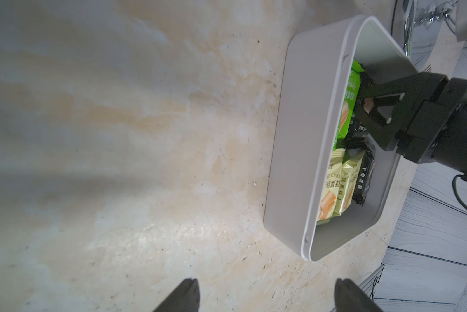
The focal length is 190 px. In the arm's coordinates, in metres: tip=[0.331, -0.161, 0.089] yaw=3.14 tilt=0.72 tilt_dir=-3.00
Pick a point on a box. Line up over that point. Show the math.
Box: pixel (300, 139)
Spot straight below the gripper: (197, 216)
Error right in the image ~ 0.076 m
Error up in the image ~ 0.051 m
Image right, in the arm's axes = (cos(yaw), sin(yaw)) = (cos(3.14), sin(3.14)) = (-1.000, 0.002)
Image up, in the arm's axes = (-sin(yaw), cos(yaw)) = (-0.002, -1.000)
Move = error right * image right + error up * image up = 0.076 * (-1.000, 0.002) + 0.051 * (-0.002, -1.000) = (-0.076, -0.051) m
Target = tip + move = (0.331, -0.161) + (-0.076, -0.051) = (0.255, -0.212) m
Distance to move = sqrt((-0.076)**2 + (-0.051)**2) = 0.092 m
Lined up to begin with (within 0.02 m)? 0.092 >= 0.02, so no
